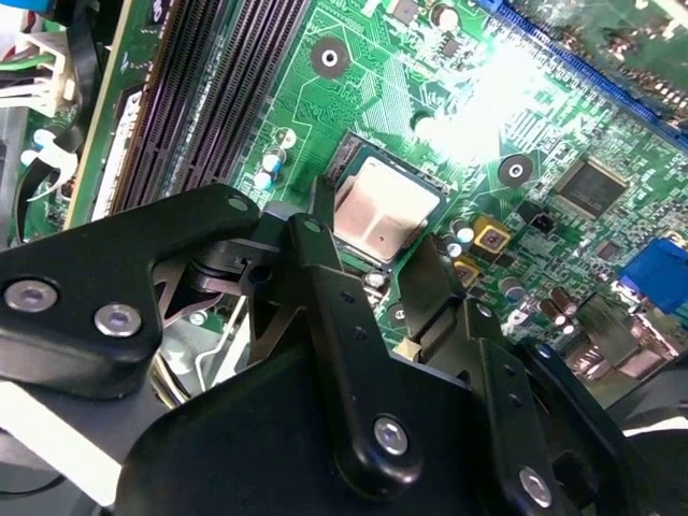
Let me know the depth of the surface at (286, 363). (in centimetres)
7.5 centimetres
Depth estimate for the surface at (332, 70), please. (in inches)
5.3 inches
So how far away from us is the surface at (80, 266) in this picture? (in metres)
0.070 metres
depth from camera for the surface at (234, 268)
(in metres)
0.109 metres
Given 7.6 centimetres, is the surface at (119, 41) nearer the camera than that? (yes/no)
No
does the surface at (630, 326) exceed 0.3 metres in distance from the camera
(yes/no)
No
